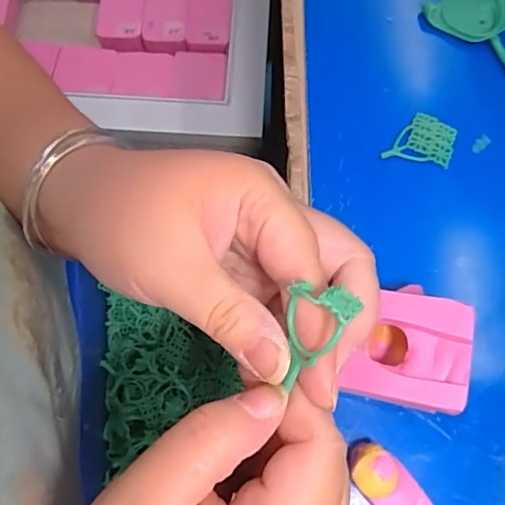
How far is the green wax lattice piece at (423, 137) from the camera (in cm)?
29.7
